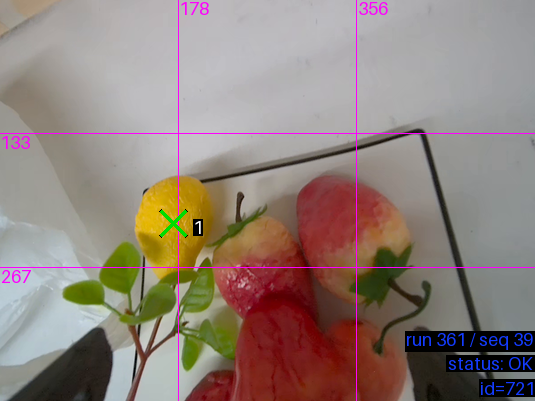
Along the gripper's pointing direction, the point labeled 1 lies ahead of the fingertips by 9.5 centimetres.
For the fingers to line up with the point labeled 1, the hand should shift 5.0 centimetres left.
